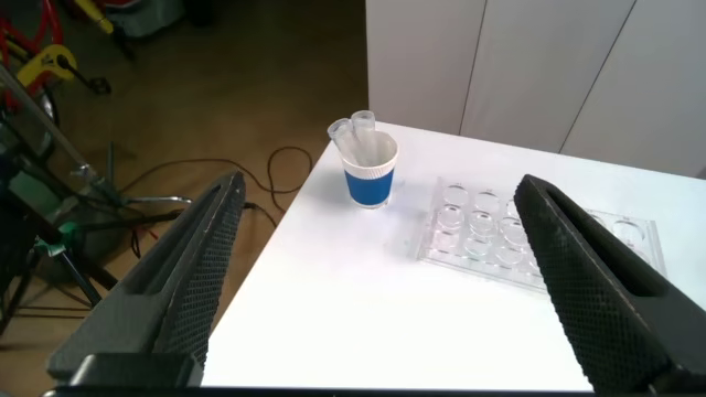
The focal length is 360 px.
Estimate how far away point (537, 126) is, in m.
1.38
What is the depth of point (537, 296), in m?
0.41
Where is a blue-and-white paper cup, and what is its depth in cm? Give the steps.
Location: (368, 180)
Opposite edges: (343, 164), (393, 173)
Size in the image = sqrt((393 - 343)**2 + (173 - 164)**2) = 51 px
Physical size ~ 6.7 cm
Distance from the camera = focal length * physical size / size in the image = 360 * 6.7 / 51 = 47.3 cm
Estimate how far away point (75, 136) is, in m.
1.99
